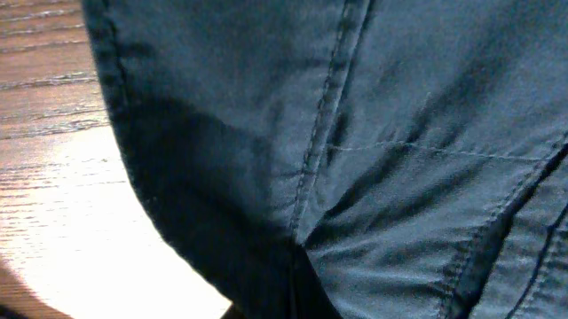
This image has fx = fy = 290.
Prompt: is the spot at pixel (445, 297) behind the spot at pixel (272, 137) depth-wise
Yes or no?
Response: yes

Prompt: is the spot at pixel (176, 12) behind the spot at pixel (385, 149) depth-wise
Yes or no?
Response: no

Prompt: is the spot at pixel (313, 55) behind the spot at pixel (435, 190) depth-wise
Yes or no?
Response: no

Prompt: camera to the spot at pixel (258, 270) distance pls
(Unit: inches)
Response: ~3.1 in

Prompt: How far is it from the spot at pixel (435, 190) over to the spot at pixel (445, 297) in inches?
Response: ~2.1 in

